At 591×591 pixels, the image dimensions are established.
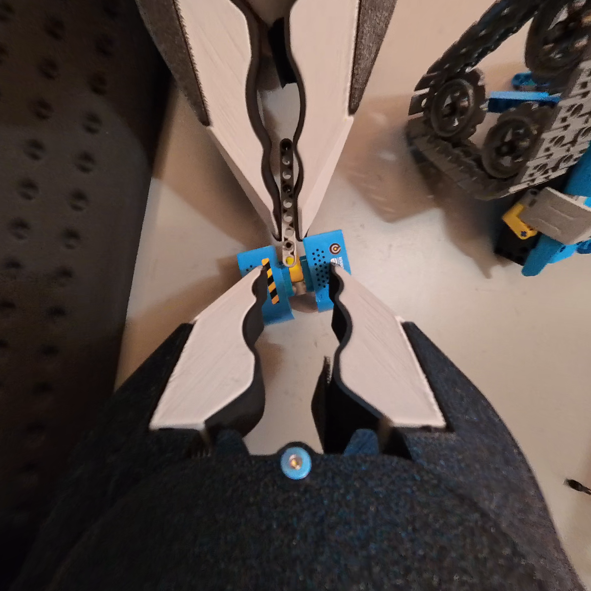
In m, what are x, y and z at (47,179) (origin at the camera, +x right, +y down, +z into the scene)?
(-0.133, -0.062, 0.142)

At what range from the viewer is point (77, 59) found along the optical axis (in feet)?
0.47

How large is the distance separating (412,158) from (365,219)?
0.198 ft

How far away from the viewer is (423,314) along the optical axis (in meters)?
0.20

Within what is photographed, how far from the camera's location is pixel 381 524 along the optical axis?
0.142 feet

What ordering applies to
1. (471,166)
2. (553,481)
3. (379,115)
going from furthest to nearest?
(553,481) → (379,115) → (471,166)

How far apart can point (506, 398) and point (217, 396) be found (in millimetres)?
255

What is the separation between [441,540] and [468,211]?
8.93 inches

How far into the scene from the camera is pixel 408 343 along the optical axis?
84mm

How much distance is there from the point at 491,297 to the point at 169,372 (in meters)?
0.24

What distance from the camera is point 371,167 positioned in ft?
0.63

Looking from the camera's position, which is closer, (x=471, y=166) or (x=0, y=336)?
(x=0, y=336)

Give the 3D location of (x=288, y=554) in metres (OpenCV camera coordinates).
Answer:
(-0.001, 0.040, 0.041)

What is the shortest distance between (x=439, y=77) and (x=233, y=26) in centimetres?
13.9

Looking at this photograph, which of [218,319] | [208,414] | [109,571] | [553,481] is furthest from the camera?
[553,481]

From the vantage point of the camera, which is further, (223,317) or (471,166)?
(471,166)

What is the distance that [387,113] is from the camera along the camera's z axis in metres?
0.19

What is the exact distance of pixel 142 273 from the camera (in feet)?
0.56

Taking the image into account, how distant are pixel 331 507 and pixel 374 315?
2.51 inches

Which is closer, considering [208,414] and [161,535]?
[161,535]

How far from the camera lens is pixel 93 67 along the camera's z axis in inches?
5.65

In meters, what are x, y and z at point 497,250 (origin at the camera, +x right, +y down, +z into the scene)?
(0.162, -0.036, 0.207)

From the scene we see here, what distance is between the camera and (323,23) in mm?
93
